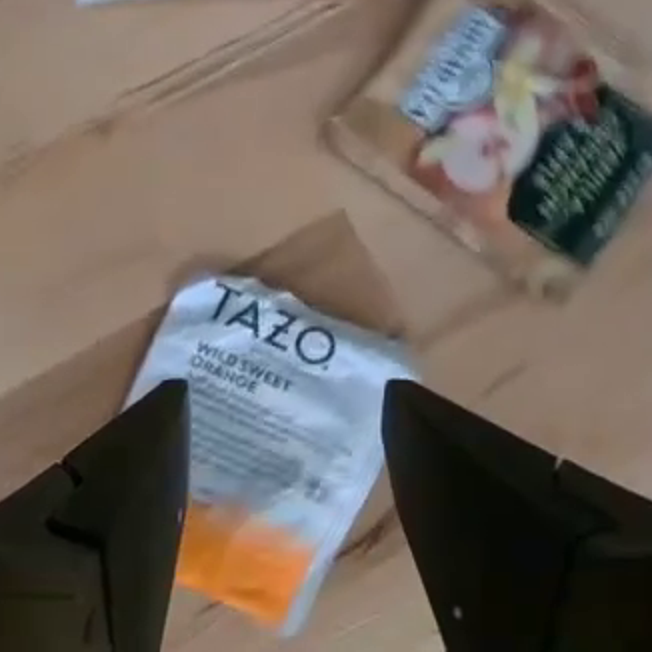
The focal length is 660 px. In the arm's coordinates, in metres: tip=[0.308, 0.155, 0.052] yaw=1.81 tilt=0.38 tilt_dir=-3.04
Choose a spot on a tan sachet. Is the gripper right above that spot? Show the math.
Tan sachet: pixel (515, 123)
Going straight down, the gripper lands at: (266, 371)
Error right in the image ≈ 0.065 m
Error up in the image ≈ 0.065 m
Image right, in the arm's axes = (cos(yaw), sin(yaw)) = (cos(1.81), sin(1.81)) = (-0.237, 0.972)
Image up, in the arm's axes = (-sin(yaw), cos(yaw)) = (-0.972, -0.237)
Move = error right × image right + error up × image up = 0.065 × (-0.237, 0.972) + 0.065 × (-0.972, -0.237) = (-0.079, 0.048) m
New position = tip + move = (0.308, 0.155) + (-0.079, 0.048) = (0.229, 0.203) m
Length of the move = √((-0.079)² + 0.048²) = 0.092 m
Lined up (within 0.02 m)? 0.092 ≥ 0.02, so no
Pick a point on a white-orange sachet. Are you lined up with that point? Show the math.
White-orange sachet: pixel (265, 413)
Going straight down, the gripper lands at: (266, 371)
Error right in the image ≈ 0.000 m
Error up in the image ≈ -0.010 m
Image right, in the arm's axes = (cos(yaw), sin(yaw)) = (cos(1.81), sin(1.81)) = (-0.237, 0.972)
Image up, in the arm's axes = (-sin(yaw), cos(yaw)) = (-0.972, -0.237)
Move = error right × image right + error up × image up = 0.000 × (-0.237, 0.972) + (-0.010) × (-0.972, -0.237) = (0.010, 0.002) m
New position = tip + move = (0.308, 0.155) + (0.010, 0.002) = (0.318, 0.157) m
Length of the move = √(0.010² + 0.002²) = 0.010 m
Lined up (within 0.02 m)? 0.010 < 0.02, so yes
